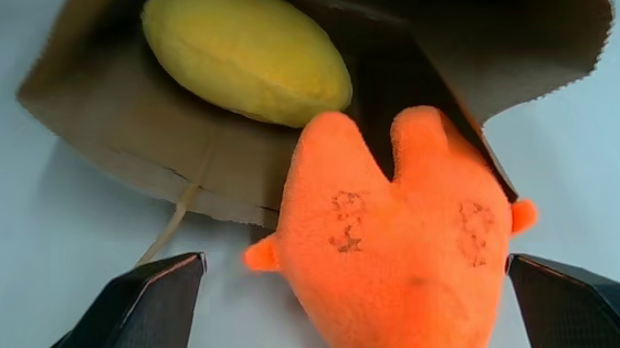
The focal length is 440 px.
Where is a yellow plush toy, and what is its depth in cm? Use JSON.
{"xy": [245, 49], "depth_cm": 18.0}
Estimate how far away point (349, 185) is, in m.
0.147
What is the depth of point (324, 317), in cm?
13.8
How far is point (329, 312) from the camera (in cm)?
13.7
